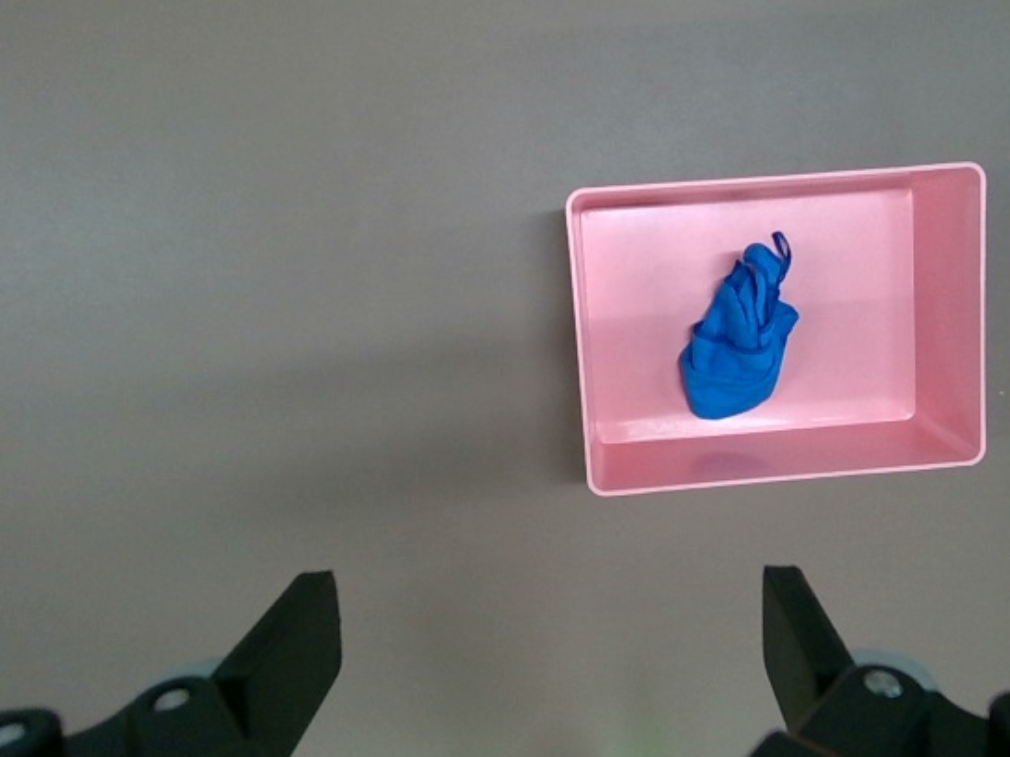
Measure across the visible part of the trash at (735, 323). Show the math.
Physical size ~ 7.6 cm
Endpoints: (706, 313), (788, 341)
Apparent size = sqrt((788 - 706)**2 + (341 - 313)**2) = 87 px
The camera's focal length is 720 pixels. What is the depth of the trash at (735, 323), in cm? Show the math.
Distance = focal length * physical size / apparent size = 720 * 7.6 / 87 = 62.9 cm
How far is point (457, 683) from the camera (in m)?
0.693
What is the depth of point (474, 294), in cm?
64.1
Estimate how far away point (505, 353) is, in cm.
64.9
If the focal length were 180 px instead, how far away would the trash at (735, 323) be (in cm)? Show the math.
Distance = focal length * physical size / apparent size = 180 * 7.6 / 87 = 15.7 cm
